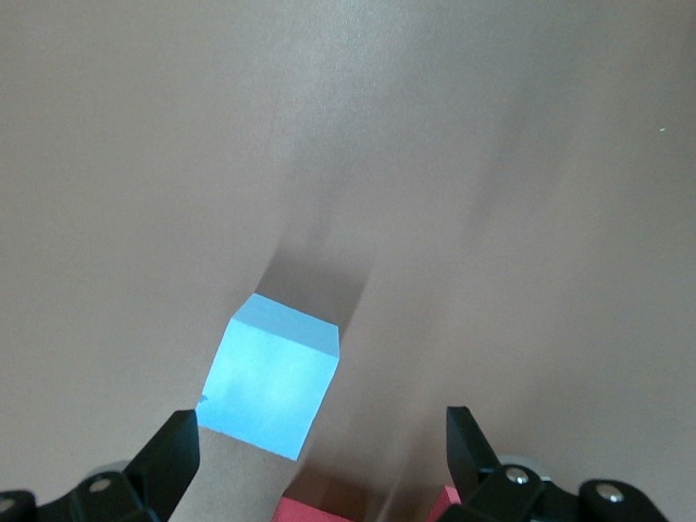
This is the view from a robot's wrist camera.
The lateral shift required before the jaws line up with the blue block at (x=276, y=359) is 26 millimetres to the left.
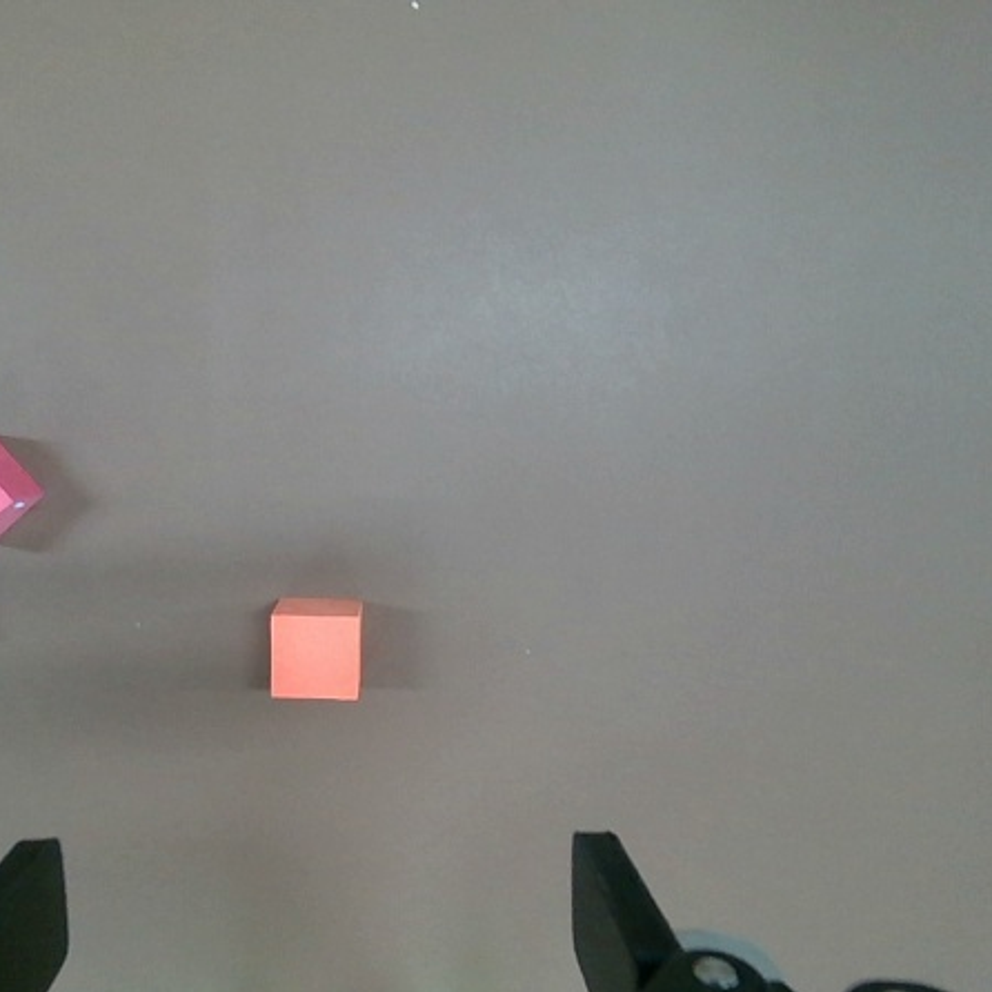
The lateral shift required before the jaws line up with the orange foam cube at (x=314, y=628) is 28 millimetres to the left.
